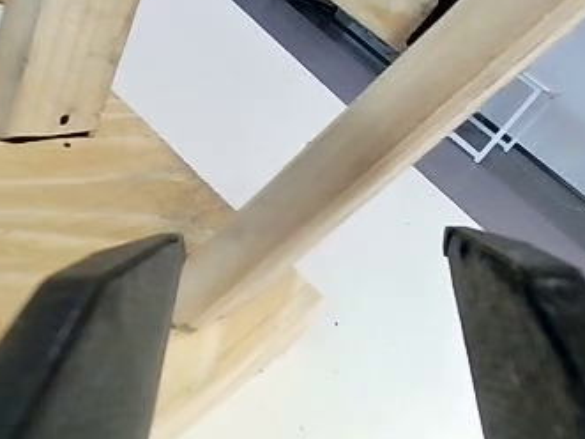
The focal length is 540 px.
(1) From where this photo was taken, how far away is point 184,163?
Solution: 0.234 metres
(2) Estimate how far from the lens point 16,133 is.
Solution: 0.185 metres
(3) Compare the depth of point 241,232 and point 128,138; which is closer to the camera?
Solution: point 241,232
(4) How far is point 184,163 from point 16,133?
Solution: 0.067 metres
(5) How much depth separates point 37,330 from point 68,59?
Solution: 0.111 metres
(6) Camera-to-point 207,255 range?
Solution: 0.153 metres
(7) What is the distance between point 241,232 and point 207,255, measured point to point?
Solution: 0.014 metres
